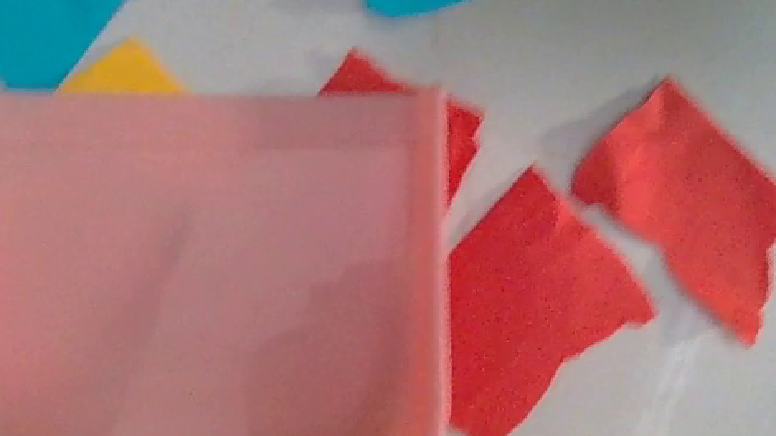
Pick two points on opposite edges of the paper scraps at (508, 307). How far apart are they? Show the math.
Actual size ≈ 4.7 cm
Edges: (458, 246), (559, 368)
Size in pixels = √((559 − 458)² + (368 − 246)²) = 158 px
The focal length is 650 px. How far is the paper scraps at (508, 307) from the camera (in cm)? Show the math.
Depth = focal length × actual size / size in pixels = 650 × 4.7 / 158 = 19.3 cm
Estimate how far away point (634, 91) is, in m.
0.201
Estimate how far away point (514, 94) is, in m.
0.199
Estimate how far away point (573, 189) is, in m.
0.198
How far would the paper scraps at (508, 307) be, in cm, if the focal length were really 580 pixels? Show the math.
Depth = focal length × actual size / size in pixels = 580 × 4.7 / 158 = 17.3 cm
